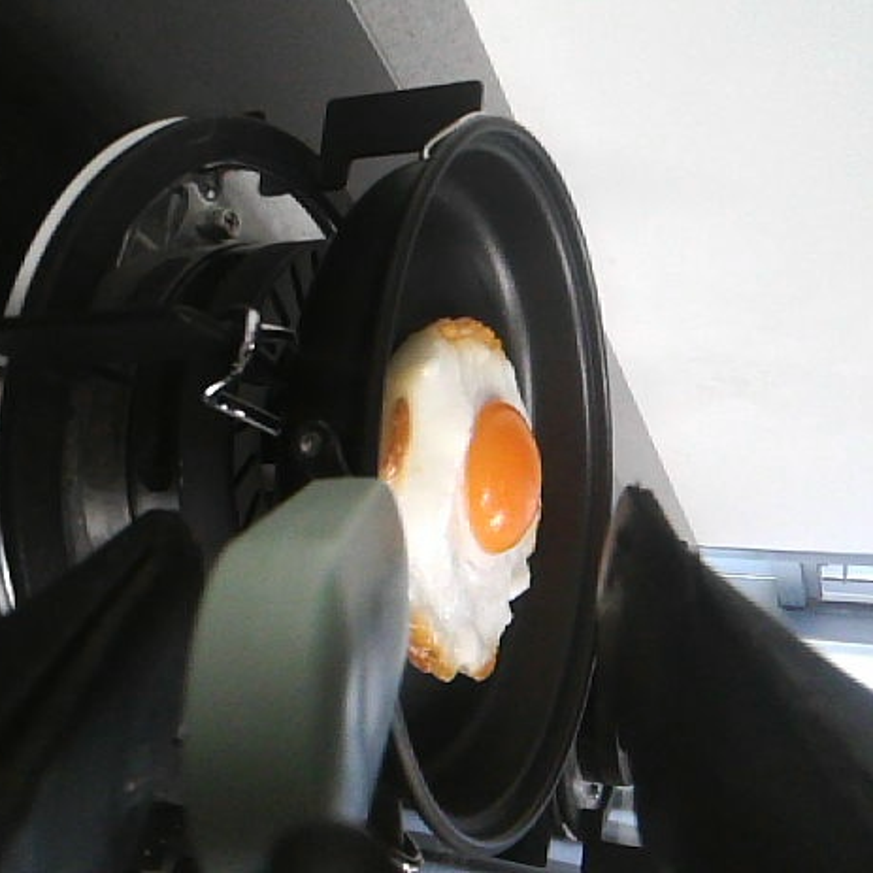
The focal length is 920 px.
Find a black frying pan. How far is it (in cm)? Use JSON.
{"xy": [468, 232], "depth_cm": 24.8}
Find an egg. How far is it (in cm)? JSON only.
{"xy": [459, 459], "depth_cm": 22.7}
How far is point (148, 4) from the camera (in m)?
0.242
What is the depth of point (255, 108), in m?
0.287
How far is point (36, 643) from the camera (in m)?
0.077
